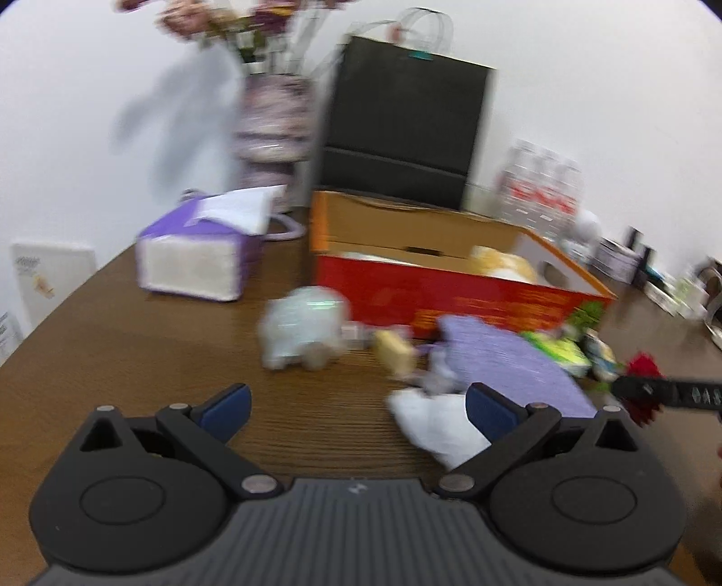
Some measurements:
Between the purple tissue box near [199, 253] and the crumpled white tissue near [436, 428], the one closer to the camera is the crumpled white tissue.
The picture puts pixel [217, 88] at a depth of 20.6in.
Of the pair pixel [255, 428] and pixel [594, 143], the one farther out is pixel [594, 143].
From the viewpoint of this photo, pixel [594, 139] is 22.7in away.
From the lens, pixel [374, 348] is about 10.8in away.
The camera's distance to pixel [340, 444] comes out to 7.4in.
A string stretched from pixel [594, 139] to the crumpled white tissue near [436, 428] would measure 31.0in.
Judging by eye, pixel [465, 373] is 9.0in from the camera.
